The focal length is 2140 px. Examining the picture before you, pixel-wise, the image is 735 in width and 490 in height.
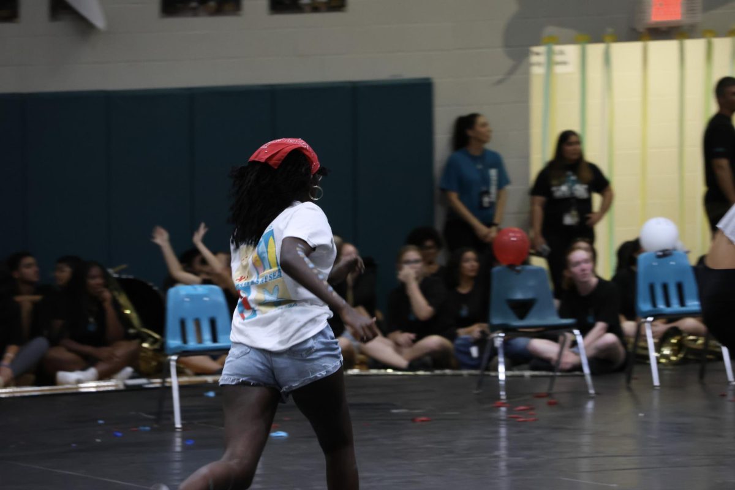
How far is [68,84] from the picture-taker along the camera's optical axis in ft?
72.4

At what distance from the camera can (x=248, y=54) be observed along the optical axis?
2191 centimetres

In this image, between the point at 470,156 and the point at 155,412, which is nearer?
the point at 155,412

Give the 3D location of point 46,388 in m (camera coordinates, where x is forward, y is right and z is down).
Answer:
(16.92, -2.54, 1.13)

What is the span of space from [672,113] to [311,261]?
1438cm

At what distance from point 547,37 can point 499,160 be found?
1332mm

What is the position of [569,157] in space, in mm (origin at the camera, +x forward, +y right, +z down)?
(19595, 1854, -805)

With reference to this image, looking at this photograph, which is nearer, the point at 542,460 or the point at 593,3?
the point at 542,460

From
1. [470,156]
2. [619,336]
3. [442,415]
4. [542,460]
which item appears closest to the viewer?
[542,460]

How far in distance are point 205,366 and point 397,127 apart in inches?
160

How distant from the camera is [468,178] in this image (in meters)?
20.8

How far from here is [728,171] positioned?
56.4 ft

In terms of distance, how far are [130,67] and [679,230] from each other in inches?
230

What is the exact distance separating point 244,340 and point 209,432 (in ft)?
20.6

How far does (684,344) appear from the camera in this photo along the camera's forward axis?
18.5m

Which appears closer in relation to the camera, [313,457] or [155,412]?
[313,457]

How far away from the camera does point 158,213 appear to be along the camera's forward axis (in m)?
21.7

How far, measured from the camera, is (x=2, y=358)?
16.9 meters

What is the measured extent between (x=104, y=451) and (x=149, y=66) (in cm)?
1026

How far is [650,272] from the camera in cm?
1686

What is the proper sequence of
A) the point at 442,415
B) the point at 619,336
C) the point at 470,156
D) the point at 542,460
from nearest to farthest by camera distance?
the point at 542,460 < the point at 442,415 < the point at 619,336 < the point at 470,156

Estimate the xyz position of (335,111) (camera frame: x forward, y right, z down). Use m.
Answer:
(21.49, -0.32, -1.34)

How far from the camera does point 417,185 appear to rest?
2149 centimetres
